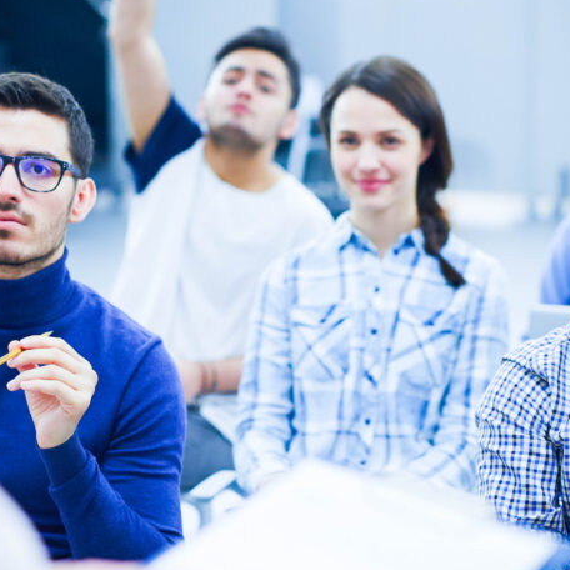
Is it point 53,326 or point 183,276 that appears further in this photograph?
point 183,276

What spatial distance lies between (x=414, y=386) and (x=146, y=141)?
3.25 feet

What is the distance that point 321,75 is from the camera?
684 centimetres

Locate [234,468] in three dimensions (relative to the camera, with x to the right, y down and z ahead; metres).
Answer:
(-0.11, 0.40, 2.38)

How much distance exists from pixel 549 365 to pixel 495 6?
5.37 m

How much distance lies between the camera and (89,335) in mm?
1629

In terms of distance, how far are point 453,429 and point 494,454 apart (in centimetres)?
47

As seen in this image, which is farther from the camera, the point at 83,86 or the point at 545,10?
the point at 83,86

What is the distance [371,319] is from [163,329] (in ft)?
1.89

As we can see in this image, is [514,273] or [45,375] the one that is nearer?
[45,375]

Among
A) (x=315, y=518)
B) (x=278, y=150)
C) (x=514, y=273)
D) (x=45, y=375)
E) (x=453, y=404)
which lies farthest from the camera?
(x=514, y=273)

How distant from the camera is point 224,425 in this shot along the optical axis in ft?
7.92

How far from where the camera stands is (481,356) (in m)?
2.11

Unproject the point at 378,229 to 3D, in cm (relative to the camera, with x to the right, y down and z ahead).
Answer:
(20, -12, 227)

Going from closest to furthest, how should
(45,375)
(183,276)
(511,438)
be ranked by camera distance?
(45,375), (511,438), (183,276)

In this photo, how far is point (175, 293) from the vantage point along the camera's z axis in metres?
2.57

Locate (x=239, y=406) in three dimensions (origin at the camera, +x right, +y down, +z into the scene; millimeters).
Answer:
(-92, 245, 2183)

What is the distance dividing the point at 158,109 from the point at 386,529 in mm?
1963

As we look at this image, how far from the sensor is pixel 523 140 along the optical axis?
6.72 meters

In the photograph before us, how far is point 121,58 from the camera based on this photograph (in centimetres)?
263

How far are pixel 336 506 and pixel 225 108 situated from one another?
78.0 inches

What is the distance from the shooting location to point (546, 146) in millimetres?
6682

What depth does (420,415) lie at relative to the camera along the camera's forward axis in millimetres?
2120
